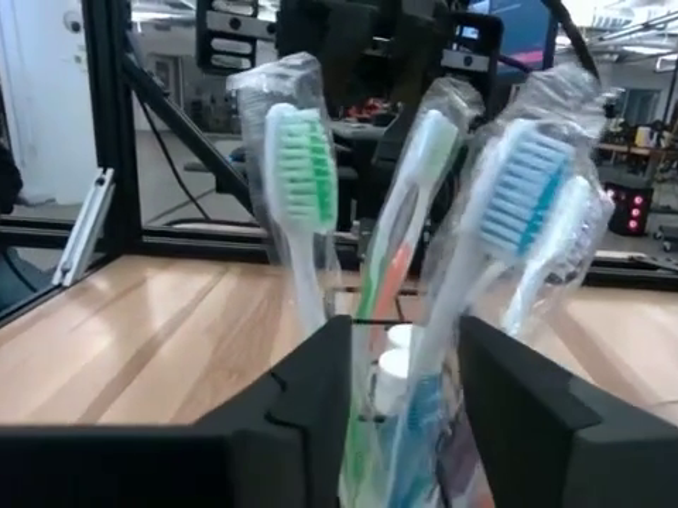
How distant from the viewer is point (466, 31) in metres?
0.288

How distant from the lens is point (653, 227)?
4.338 meters

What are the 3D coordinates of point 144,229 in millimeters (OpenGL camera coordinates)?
(-263, 33, -633)

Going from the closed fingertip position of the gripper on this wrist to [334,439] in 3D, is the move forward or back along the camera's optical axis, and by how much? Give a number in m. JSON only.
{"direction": "back", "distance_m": 0.030}

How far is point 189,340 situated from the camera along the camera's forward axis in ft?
1.289

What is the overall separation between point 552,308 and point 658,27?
5.456 metres

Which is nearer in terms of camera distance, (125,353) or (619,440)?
(619,440)

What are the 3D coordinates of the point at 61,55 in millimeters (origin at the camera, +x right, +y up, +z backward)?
(-2094, 1499, -3544)

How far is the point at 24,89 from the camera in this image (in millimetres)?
3557

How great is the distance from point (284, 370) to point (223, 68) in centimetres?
24.0

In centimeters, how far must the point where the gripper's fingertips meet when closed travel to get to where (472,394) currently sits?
2.3

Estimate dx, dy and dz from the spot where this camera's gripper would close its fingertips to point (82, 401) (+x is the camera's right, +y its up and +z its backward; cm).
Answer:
(-18.5, -7.9, -20.0)

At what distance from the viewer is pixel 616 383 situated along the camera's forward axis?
358 mm

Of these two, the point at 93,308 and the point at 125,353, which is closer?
the point at 125,353

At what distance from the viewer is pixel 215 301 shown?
0.475 metres

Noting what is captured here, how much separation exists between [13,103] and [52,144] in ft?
1.230

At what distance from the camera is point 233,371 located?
0.351 m

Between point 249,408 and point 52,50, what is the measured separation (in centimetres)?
435.6

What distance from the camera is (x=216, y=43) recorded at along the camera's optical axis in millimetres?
263

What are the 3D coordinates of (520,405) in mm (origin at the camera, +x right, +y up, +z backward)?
(28, -24, -70)

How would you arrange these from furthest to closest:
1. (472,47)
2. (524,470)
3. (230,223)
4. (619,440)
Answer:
(230,223), (472,47), (524,470), (619,440)

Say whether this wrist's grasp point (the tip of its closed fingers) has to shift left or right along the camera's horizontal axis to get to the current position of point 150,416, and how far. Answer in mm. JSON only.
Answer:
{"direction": "left", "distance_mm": 136}

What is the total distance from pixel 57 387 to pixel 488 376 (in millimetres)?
334

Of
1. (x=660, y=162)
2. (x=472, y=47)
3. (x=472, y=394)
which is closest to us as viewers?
(x=472, y=394)

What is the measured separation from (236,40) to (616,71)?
18.880ft

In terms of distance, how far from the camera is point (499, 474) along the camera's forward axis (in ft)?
0.259

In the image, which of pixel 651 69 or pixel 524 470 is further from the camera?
pixel 651 69
